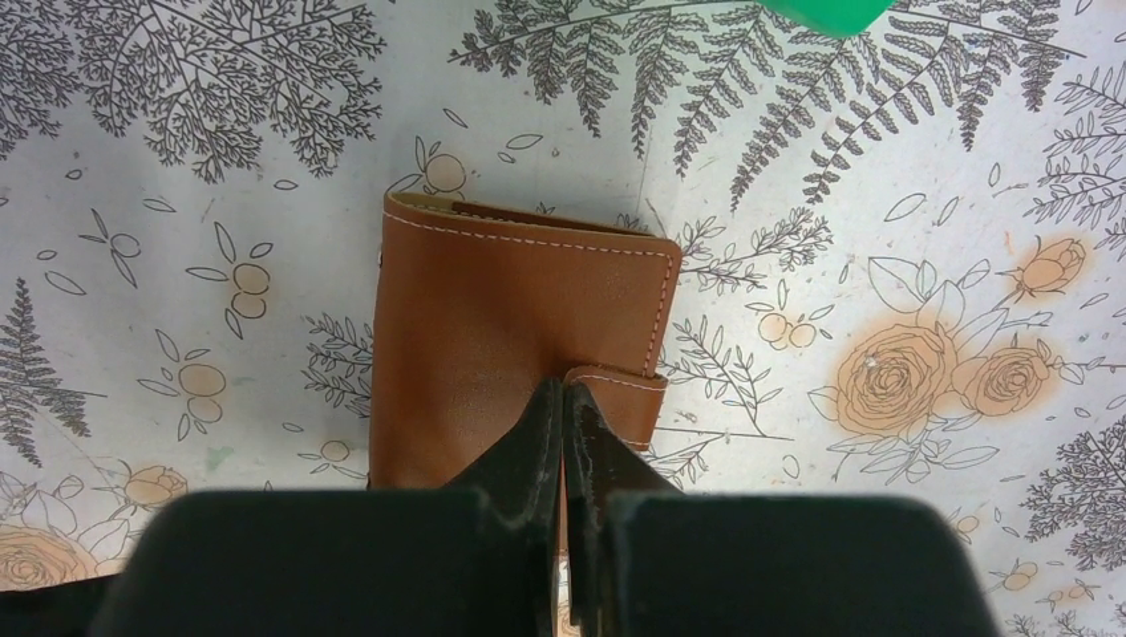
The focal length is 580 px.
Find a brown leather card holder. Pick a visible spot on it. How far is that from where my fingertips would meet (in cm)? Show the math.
Where the fingertips would meet: at (565, 395), depth ≈ 14.9 cm
Brown leather card holder: at (526, 297), depth ≈ 14.4 cm
Forward = object depth - fingertip depth = 14.4 - 14.9 = -0.5 cm
Right of the fingertips ≈ -1.0 cm
Down from the fingertips ≈ -2.5 cm
Distance = √(forward² + right² + down²) = √((-0.5)² + (-1.0)² + (-2.5)²) = 2.7 cm
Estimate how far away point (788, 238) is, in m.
0.163
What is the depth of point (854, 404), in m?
0.187
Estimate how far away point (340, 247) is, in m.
0.154
